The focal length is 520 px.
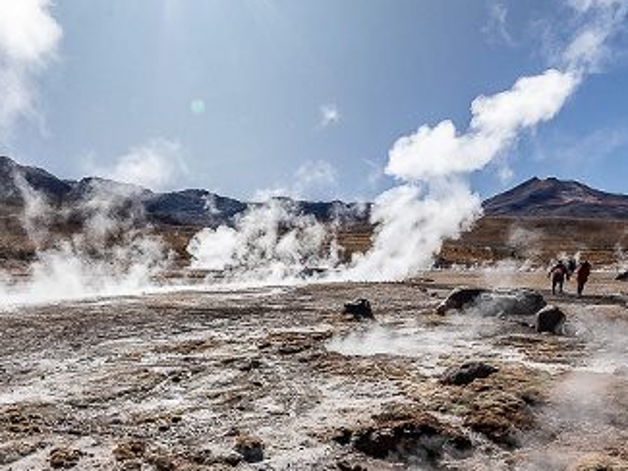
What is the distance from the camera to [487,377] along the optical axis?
11.6m

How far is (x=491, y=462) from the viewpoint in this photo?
795 cm

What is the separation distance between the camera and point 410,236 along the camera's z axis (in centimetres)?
7212

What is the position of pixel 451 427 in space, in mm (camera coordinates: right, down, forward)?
(2013, 3032, 8844)

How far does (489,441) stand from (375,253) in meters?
61.7

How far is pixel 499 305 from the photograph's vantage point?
23490mm

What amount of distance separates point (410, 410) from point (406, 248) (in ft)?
205

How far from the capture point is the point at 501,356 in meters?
15.1

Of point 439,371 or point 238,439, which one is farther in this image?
point 439,371

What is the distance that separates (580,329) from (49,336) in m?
18.2

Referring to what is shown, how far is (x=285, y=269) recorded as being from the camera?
5907cm

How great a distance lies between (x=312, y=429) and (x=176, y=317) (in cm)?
1475

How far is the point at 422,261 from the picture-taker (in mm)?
68235

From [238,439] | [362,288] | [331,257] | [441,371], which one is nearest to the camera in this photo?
[238,439]

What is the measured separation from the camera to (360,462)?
7712 millimetres

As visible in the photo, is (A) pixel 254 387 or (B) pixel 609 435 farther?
(A) pixel 254 387

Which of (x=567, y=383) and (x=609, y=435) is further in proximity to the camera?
(x=567, y=383)

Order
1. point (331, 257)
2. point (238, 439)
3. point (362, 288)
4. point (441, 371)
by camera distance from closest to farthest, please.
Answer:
point (238, 439) < point (441, 371) < point (362, 288) < point (331, 257)

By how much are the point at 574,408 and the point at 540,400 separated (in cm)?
50

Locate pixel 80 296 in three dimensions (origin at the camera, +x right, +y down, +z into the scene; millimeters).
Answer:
(-15046, 3972, 30987)

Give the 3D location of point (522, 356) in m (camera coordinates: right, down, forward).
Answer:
(5.18, 3.18, 15.15)

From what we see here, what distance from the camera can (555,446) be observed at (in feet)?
27.6

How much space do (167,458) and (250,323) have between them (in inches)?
552
